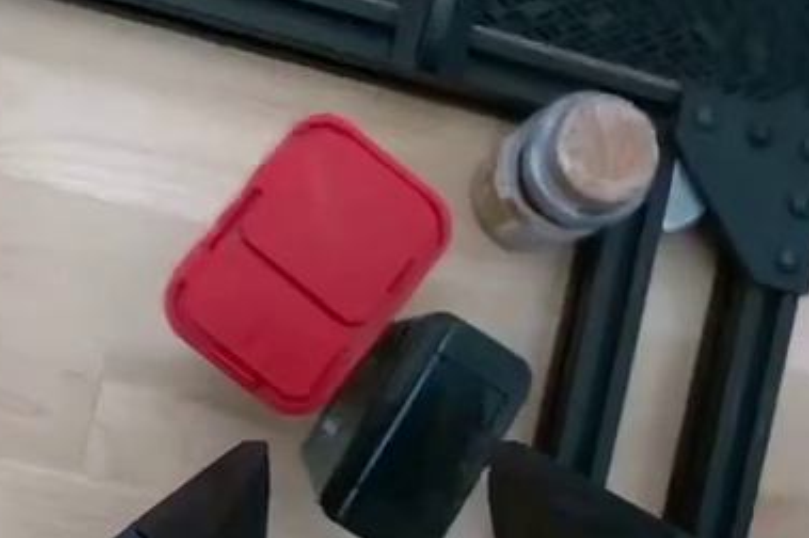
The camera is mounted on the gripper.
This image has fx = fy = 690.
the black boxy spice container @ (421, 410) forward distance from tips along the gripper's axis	5.1 centimetres
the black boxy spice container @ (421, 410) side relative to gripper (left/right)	right
